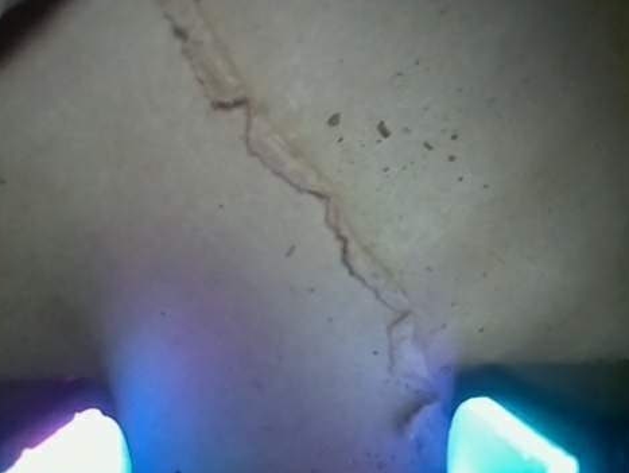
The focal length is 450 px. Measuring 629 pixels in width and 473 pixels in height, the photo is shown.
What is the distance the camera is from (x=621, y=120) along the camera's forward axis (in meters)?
0.084

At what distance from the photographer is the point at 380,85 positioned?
3.18 inches

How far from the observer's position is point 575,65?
8.3 cm

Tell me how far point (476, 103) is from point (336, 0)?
3.1 centimetres

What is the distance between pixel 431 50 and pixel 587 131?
0.033 metres

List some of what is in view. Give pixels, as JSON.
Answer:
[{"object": "ragged crack", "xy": [303, 179]}]

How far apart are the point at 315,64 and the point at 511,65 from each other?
0.036m

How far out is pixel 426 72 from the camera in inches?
3.21

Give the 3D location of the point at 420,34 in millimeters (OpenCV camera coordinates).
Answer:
(19, -36, 80)

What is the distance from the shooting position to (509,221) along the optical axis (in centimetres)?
8.4

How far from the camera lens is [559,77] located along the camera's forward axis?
0.273ft

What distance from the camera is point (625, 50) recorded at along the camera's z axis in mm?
83

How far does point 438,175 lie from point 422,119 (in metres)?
0.011

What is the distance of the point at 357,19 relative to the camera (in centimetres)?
7.9

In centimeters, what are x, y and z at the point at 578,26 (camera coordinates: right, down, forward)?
(4.8, -3.8, 8.2)
